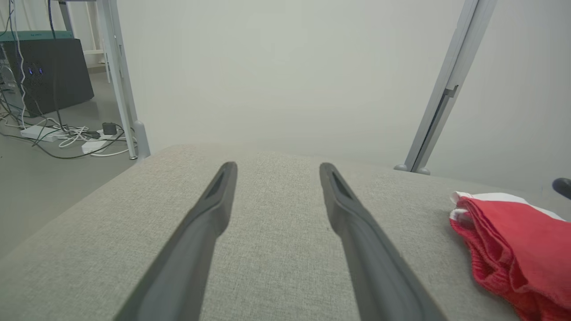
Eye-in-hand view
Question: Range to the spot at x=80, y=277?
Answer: About 18.9cm.

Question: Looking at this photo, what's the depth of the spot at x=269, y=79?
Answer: About 67.8cm.

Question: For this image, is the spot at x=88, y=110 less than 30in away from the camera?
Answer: No.

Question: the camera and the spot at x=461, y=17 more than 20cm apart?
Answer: Yes.

